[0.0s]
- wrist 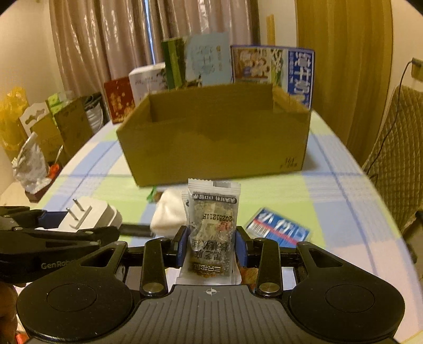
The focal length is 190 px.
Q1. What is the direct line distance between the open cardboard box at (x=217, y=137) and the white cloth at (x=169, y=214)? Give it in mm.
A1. 144

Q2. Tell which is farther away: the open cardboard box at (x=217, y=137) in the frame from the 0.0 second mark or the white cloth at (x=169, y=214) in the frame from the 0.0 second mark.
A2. open cardboard box

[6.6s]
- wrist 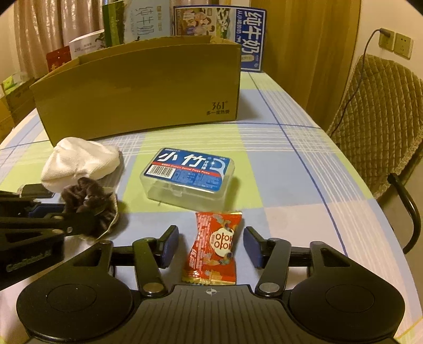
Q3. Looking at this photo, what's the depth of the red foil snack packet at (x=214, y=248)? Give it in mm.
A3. 130

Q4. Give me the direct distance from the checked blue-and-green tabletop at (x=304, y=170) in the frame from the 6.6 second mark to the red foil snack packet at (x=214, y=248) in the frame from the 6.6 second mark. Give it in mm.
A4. 173

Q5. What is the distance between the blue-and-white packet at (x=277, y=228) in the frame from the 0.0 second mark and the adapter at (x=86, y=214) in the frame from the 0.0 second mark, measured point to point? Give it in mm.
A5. 229

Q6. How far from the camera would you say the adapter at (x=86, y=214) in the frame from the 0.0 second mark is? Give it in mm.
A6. 177

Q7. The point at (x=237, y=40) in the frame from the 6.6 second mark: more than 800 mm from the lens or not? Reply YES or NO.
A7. NO.

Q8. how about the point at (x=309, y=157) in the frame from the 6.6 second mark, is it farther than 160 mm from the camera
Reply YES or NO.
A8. YES.

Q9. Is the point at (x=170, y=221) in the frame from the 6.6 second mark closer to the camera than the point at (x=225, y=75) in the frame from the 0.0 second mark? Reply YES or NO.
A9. YES.

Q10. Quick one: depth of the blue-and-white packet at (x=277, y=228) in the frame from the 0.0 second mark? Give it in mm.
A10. 244

